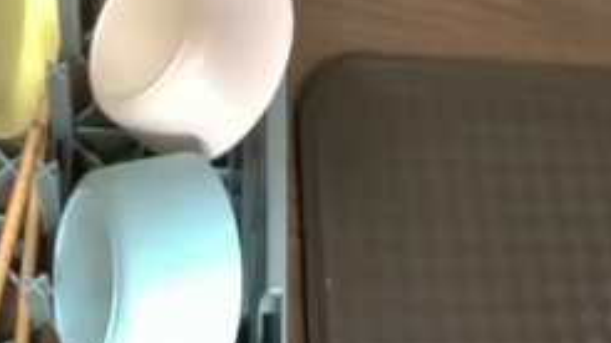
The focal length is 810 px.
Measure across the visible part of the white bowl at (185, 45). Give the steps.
True span ~ 9.8 cm
Opposite edges: (101, 17), (282, 77)
Span in pixels = sqrt((282 - 101)**2 + (77 - 17)**2) = 191 px
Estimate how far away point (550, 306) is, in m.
0.479
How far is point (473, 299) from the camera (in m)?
0.474
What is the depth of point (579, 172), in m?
0.513
